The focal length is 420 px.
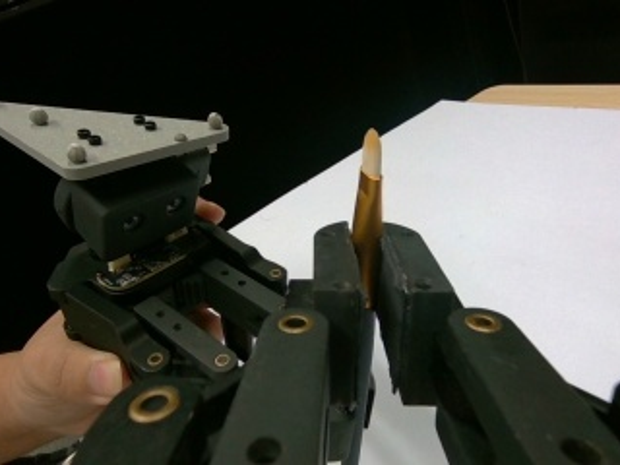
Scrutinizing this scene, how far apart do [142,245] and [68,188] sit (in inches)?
1.34

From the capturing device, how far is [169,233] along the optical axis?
182 mm

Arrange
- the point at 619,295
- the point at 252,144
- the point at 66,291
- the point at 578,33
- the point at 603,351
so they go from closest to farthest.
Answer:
the point at 66,291
the point at 603,351
the point at 619,295
the point at 252,144
the point at 578,33

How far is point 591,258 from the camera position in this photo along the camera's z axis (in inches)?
10.37

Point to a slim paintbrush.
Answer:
(367, 194)

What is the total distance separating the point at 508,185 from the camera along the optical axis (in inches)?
14.48

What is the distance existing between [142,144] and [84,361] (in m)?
0.086

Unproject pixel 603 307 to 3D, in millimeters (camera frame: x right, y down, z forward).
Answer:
(167, 43, 231)

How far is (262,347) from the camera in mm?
62

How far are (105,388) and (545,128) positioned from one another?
1.471ft

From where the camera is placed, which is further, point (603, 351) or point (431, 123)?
point (431, 123)

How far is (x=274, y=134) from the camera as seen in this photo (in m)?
1.255

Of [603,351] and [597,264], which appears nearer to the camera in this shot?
[603,351]

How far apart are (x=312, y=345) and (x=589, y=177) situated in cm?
35.9

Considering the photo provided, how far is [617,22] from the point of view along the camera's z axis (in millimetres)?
1259

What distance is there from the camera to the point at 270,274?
0.600 feet

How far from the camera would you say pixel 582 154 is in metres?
0.363

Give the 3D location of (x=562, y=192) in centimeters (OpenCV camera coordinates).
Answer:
(20.4, -3.2, 33.0)
